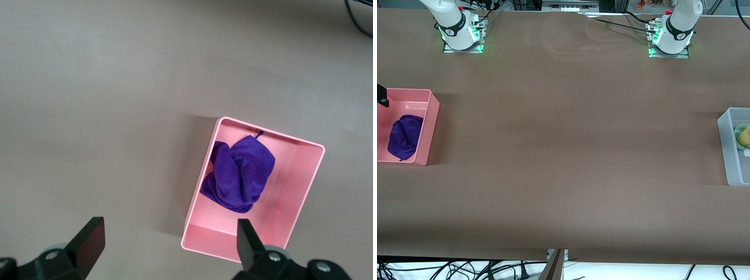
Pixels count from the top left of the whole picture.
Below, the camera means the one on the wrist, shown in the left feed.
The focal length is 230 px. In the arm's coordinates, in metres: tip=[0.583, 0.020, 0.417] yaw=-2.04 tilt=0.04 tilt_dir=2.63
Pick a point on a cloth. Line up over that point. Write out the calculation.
Cloth: pixel (239, 175)
Where the gripper would land: (182, 139)
Gap right in the image ~ 0.140 m
Gap up in the image ~ -0.087 m
Image right, in the arm's axes = (cos(yaw), sin(yaw)) = (cos(-2.04), sin(-2.04)) = (-0.452, -0.892)
Image up, in the arm's axes = (-sin(yaw), cos(yaw)) = (0.892, -0.452)
Move = gap right * image right + gap up * image up = 0.140 * (-0.452, -0.892) + (-0.087) * (0.892, -0.452) = (-0.141, -0.086) m
New position = tip + move = (0.583, 0.020) + (-0.141, -0.086) = (0.442, -0.066) m
Length of the move = sqrt((-0.141)**2 + (-0.086)**2) = 0.165 m
Lined up to begin with (within 0.02 m)? 0.165 >= 0.02, so no
